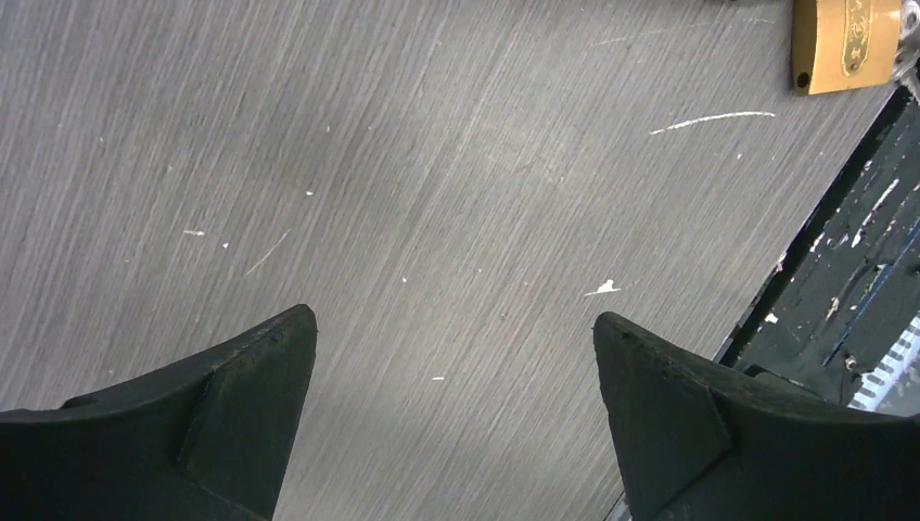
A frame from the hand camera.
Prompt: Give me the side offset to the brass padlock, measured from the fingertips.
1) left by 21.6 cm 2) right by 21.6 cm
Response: 2) right by 21.6 cm

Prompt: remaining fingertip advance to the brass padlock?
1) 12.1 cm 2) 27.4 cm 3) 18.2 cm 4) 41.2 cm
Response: 3) 18.2 cm

